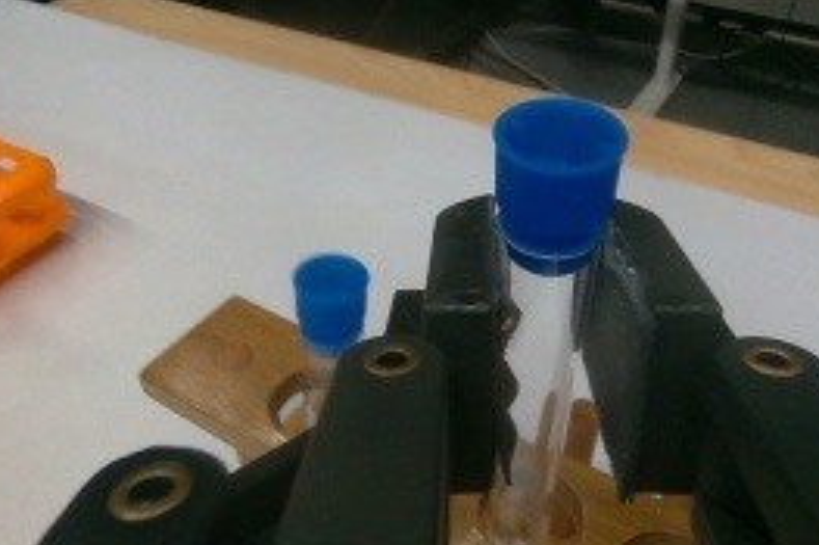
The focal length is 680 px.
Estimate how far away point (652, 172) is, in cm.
39.8
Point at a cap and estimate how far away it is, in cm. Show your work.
Pixel: (331, 275)
Endpoints: (331, 253), (331, 353)
Span in the image = 353 − 253 = 100 px
Physical span ≈ 2.2 cm
Distance = focal length × physical span ÷ span in the image = 680 × 2.2 ÷ 100 = 15.0 cm
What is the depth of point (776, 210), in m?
0.371
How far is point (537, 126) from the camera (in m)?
0.079
